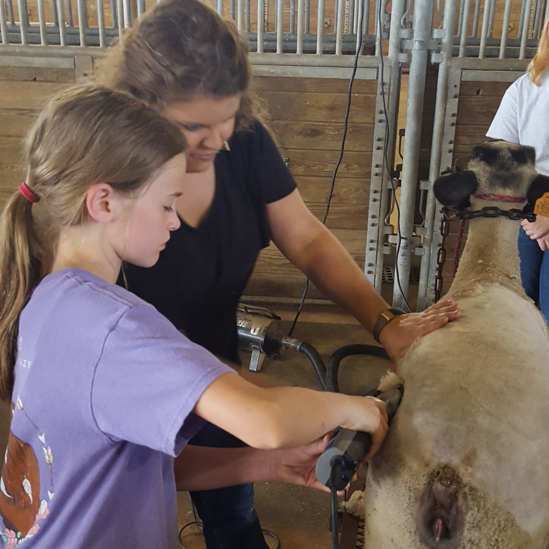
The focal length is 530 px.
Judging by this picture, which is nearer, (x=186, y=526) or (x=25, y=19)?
(x=186, y=526)

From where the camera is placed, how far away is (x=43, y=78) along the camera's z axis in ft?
9.26

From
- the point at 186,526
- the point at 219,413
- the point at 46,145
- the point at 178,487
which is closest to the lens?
the point at 219,413

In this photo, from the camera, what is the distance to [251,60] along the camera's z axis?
8.53 feet

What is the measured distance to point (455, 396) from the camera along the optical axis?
0.88 meters

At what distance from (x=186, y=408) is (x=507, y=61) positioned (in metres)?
2.55

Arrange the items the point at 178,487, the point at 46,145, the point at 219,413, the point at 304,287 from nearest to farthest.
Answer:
the point at 219,413 → the point at 46,145 → the point at 178,487 → the point at 304,287

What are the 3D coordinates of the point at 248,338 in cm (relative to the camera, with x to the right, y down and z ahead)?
(-13, 31, 257)

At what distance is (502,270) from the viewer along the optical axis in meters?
1.33

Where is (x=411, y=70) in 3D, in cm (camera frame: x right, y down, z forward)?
(63, -94, 246)

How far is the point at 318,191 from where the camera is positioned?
2.94 m

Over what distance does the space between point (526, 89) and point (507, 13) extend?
0.79 metres

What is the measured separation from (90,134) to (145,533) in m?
0.58

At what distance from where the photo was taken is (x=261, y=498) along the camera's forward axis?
1908 millimetres

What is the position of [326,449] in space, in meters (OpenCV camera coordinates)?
(0.07, 0.23, 0.71)

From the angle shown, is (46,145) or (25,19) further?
(25,19)

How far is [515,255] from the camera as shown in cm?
136

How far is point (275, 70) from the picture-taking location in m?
2.67

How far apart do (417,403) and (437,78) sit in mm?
2190

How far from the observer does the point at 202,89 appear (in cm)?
89

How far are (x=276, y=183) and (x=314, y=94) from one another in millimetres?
1707

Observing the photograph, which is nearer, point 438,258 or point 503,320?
point 503,320

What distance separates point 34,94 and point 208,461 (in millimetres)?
2579
